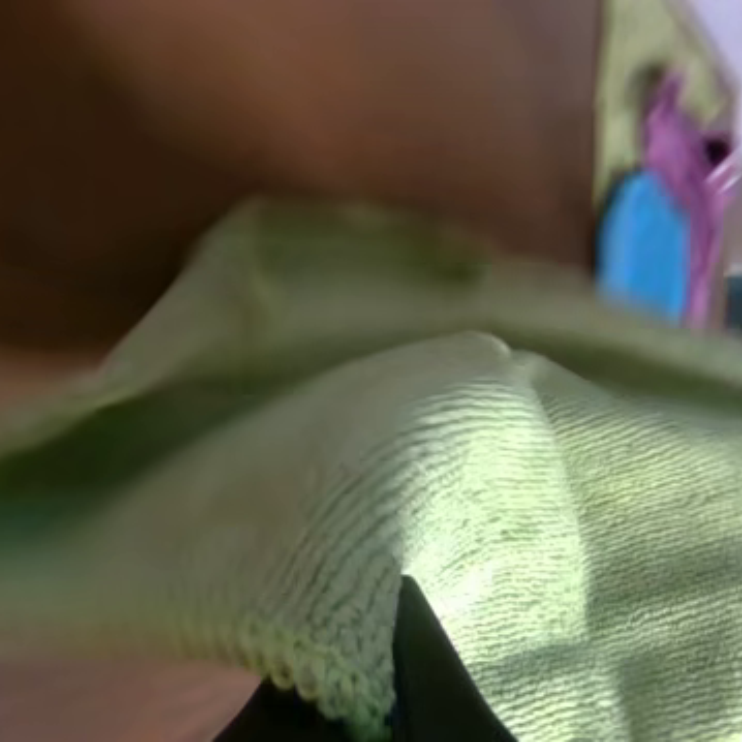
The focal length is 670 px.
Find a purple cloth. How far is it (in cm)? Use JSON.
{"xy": [697, 176], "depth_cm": 64.6}
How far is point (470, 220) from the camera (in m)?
0.417
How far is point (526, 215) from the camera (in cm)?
47.2
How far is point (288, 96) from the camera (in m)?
0.297
